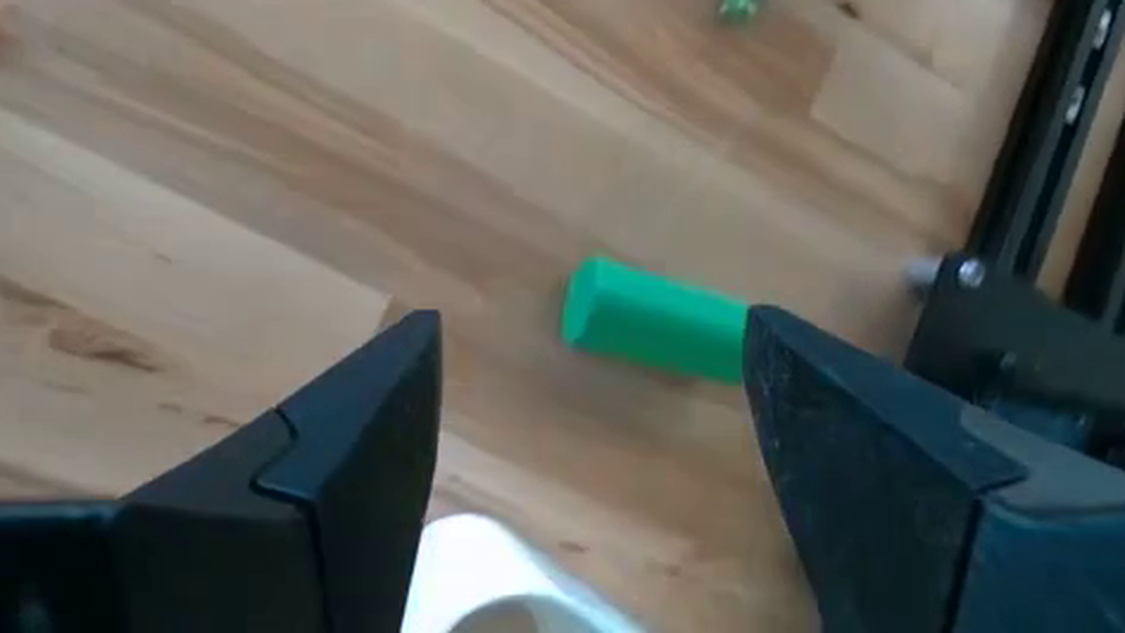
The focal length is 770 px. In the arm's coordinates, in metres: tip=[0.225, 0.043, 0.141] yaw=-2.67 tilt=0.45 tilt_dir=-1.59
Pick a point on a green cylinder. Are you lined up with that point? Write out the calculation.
Green cylinder: at (655, 317)
Going straight down, the gripper lands at: (457, 275)
Gap right in the image ~ 0.062 m
Gap up in the image ~ -0.013 m
Image right, in the arm's axes = (cos(yaw), sin(yaw)) = (cos(-2.67), sin(-2.67)) = (-0.891, -0.454)
Image up, in the arm's axes = (-sin(yaw), cos(yaw)) = (0.454, -0.891)
Move = gap right * image right + gap up * image up = 0.062 * (-0.891, -0.454) + (-0.013) * (0.454, -0.891) = (-0.061, -0.017) m
Target = tip + move = (0.225, 0.043) + (-0.061, -0.017) = (0.164, 0.026) m
Length of the move = sqrt((-0.061)**2 + (-0.017)**2) = 0.063 m
Lined up (within 0.02 m)? 0.063 >= 0.02, so no
